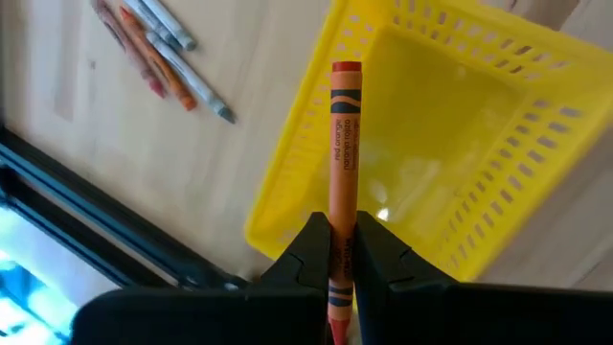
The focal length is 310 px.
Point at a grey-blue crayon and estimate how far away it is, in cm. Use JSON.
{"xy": [179, 65], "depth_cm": 22.4}
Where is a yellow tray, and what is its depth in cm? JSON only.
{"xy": [488, 89], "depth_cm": 16.5}
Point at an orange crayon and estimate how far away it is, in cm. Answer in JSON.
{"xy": [346, 110], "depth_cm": 8.2}
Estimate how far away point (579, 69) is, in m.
0.111
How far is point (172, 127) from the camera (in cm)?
24.9
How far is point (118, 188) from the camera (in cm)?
29.3
